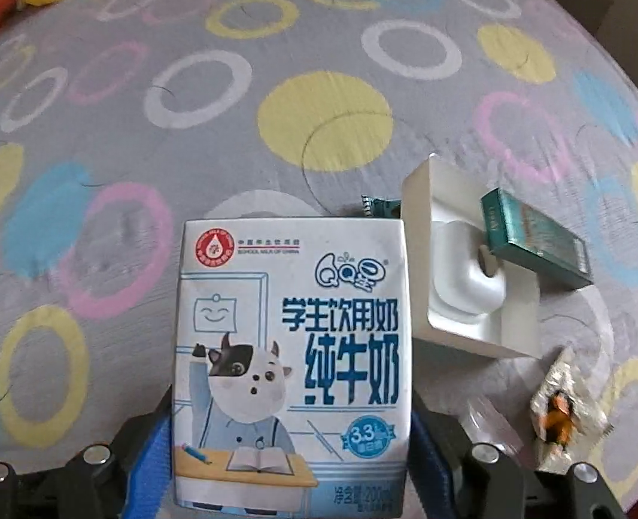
the milk carton at <292, 371> depth value (inches) ... 4
the spot at pixel <580, 223> depth (from camera) (inches) ... 10
3D distance between the spot at pixel <153, 7> and the milk carton at <292, 371> (inches) ... 20
